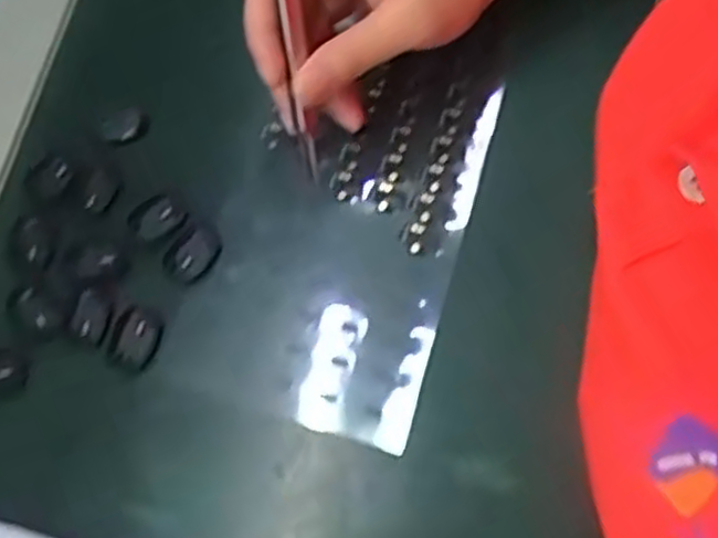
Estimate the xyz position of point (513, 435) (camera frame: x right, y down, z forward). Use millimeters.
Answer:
(63, 67, 337)

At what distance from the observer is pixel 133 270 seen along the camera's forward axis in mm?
370

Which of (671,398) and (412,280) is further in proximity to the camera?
(412,280)

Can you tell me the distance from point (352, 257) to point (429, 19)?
11.0cm

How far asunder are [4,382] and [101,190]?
0.310 feet

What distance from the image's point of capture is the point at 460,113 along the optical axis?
39.1 centimetres

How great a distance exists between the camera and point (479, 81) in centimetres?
39.5

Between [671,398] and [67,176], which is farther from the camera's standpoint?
[67,176]

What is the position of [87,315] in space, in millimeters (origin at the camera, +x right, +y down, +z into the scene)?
(-120, 20, 364)

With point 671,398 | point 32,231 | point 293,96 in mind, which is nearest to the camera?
point 671,398

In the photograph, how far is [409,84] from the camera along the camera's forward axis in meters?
0.397

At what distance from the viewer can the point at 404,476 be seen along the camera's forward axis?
13.26 inches

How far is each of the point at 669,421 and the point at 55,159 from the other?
0.963ft

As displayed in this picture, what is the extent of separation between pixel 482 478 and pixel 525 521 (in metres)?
0.023

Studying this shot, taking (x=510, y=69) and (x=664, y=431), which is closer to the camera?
(x=664, y=431)

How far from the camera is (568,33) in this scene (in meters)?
0.398

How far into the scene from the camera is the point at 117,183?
15.21 inches

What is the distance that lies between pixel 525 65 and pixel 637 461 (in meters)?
0.212

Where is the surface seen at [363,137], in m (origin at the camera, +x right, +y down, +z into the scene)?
(0.002, -0.063, 0.388)

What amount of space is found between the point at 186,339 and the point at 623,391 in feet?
0.610

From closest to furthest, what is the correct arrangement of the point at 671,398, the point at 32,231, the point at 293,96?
1. the point at 671,398
2. the point at 293,96
3. the point at 32,231

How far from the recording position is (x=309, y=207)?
381 millimetres

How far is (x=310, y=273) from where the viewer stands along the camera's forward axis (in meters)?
0.367
